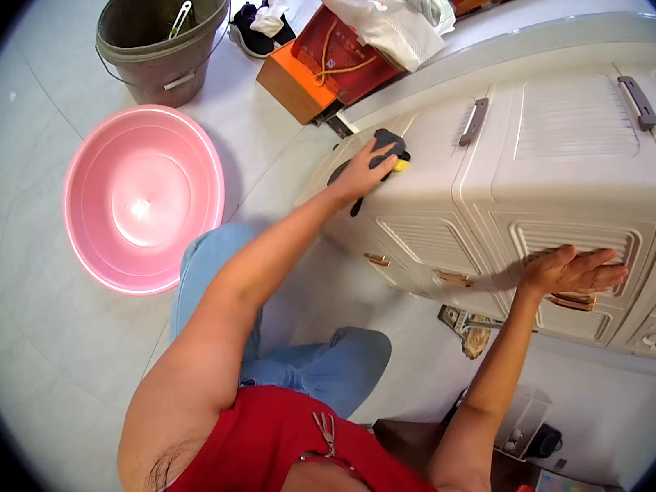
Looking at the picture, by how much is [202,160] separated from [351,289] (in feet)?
2.222

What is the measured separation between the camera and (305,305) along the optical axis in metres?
0.884

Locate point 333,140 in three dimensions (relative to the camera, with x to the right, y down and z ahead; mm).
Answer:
(16, -374, 841)

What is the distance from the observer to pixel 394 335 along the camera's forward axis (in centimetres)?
118.1

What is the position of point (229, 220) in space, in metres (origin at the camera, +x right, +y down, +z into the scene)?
(-0.301, -0.076, 0.728)

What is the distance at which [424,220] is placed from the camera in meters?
0.382

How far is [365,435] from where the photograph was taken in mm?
286

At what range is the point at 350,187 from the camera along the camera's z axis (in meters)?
0.399

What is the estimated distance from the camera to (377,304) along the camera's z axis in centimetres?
102.5

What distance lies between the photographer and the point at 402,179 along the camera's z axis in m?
0.396

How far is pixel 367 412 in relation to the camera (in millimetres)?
1174

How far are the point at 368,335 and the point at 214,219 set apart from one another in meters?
0.499

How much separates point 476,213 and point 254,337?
0.444m

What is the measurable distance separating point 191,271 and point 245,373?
0.209 m

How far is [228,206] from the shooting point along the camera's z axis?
0.716 metres

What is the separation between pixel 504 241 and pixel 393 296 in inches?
31.52

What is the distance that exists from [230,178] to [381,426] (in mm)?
1343

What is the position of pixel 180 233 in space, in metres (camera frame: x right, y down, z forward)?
(-0.427, -0.030, 0.642)
